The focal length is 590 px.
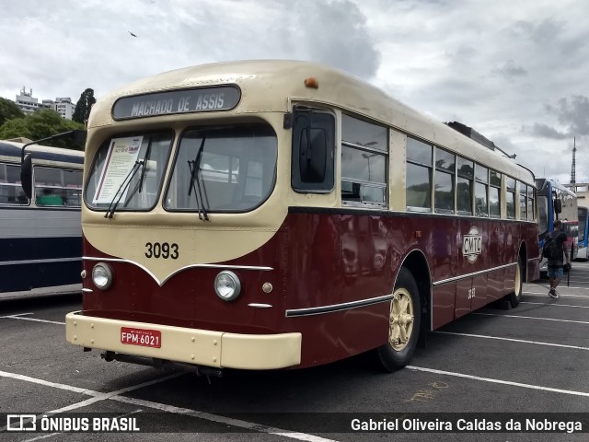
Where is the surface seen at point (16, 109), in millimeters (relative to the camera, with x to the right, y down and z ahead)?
(-28791, -11564, 61344)

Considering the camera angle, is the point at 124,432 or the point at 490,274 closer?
the point at 124,432

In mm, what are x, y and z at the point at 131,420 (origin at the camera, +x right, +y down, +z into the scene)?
(-1326, 1618, 4816)

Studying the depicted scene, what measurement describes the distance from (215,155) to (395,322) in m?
2.83

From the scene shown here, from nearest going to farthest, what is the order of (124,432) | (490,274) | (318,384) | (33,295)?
1. (124,432)
2. (318,384)
3. (490,274)
4. (33,295)

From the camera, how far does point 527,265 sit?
13.0 metres

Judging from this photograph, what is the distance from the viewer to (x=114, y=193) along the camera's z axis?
5.46 meters

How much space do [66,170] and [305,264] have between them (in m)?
8.06

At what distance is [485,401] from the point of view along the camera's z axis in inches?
221

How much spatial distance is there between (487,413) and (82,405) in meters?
3.56

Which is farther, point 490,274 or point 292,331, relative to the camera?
point 490,274

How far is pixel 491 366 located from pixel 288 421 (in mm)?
3193

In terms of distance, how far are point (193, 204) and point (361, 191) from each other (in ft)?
5.22

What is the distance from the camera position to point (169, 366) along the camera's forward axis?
4867mm

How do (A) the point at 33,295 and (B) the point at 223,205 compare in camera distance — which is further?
(A) the point at 33,295

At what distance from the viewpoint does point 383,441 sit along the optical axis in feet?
14.8

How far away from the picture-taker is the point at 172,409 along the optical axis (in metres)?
5.13

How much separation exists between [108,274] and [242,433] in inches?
74.1

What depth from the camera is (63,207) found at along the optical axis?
36.5ft

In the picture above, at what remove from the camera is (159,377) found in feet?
20.4

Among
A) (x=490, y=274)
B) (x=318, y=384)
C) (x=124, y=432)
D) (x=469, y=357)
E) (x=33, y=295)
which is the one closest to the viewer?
(x=124, y=432)

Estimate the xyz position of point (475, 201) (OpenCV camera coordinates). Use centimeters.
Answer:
(278, -30, 913)

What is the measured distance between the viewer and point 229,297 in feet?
15.4
